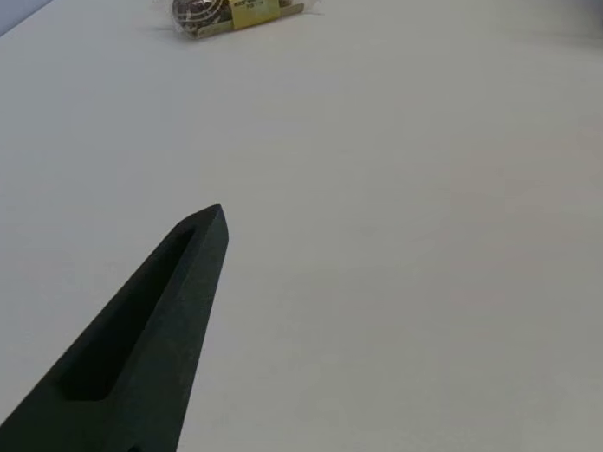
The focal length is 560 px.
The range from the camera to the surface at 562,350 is 20 centimetres.
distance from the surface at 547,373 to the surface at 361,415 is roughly 7 centimetres
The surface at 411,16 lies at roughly 48 centimetres from the camera.
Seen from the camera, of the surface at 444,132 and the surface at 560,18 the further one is the surface at 560,18.
